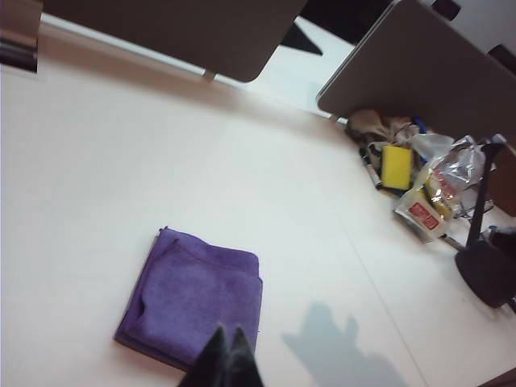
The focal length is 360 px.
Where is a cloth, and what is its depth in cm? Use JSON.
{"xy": [193, 294], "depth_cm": 42.4}
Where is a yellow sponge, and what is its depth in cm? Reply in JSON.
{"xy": [396, 164], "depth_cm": 92.0}
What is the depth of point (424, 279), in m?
0.755
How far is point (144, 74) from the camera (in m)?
0.666
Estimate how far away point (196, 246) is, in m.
0.466
